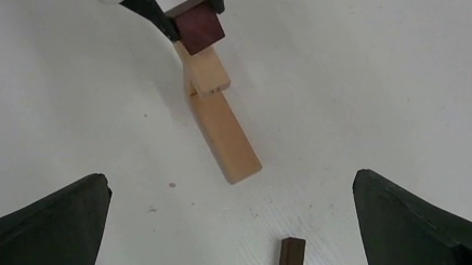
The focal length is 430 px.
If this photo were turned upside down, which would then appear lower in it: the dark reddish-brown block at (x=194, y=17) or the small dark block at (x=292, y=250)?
The dark reddish-brown block.
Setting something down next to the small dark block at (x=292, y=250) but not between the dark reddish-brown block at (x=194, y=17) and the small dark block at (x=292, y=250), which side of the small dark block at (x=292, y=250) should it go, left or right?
Right.
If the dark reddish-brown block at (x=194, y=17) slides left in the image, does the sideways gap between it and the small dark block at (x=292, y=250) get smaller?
No.
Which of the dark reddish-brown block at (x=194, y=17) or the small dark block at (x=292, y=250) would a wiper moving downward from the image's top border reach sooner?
The dark reddish-brown block.
